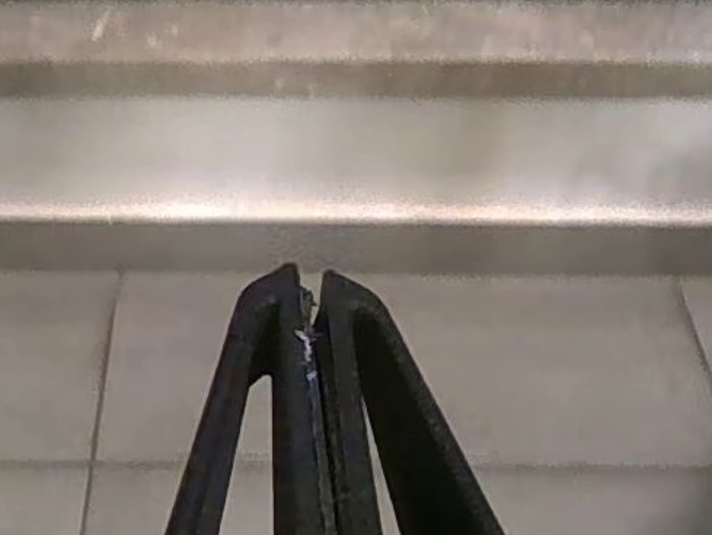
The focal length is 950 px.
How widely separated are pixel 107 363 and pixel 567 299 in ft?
1.52

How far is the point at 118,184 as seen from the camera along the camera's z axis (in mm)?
905

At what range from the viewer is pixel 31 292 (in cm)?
94.2

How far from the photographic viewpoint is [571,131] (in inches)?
35.54

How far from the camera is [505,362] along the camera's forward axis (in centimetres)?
93.7

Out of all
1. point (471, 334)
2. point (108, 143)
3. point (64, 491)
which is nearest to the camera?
point (64, 491)

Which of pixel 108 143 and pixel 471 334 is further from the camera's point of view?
pixel 471 334

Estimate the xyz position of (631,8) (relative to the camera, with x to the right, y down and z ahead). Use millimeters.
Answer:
(229, -220, 871)

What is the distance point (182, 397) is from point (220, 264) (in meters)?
0.16

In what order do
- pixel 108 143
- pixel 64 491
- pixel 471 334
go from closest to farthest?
pixel 64 491, pixel 108 143, pixel 471 334

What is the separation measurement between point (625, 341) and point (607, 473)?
6.07 inches

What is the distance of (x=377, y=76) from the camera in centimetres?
81.5

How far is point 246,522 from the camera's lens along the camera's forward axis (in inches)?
31.24

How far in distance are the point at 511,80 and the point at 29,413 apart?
0.51 meters

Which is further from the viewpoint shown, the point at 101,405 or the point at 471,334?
the point at 471,334

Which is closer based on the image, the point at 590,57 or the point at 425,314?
the point at 590,57

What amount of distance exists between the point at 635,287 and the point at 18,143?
2.050 feet

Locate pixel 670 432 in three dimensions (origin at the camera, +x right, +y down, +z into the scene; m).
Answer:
(0.280, 0.149, 0.897)

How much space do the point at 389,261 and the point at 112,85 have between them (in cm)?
33.6

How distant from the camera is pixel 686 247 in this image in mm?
997

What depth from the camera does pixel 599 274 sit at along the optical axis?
1.02m

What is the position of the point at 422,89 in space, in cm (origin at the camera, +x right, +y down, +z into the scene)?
(5.2, -14.8, 82.7)

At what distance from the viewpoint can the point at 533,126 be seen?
0.90 meters
